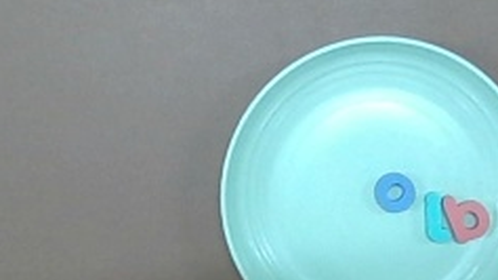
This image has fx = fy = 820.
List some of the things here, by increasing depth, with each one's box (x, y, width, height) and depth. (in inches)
teal letter: [424, 192, 28, 52], 20.6 in
red letter: [441, 196, 49, 48], 20.6 in
blue letter o: [374, 173, 42, 40], 20.6 in

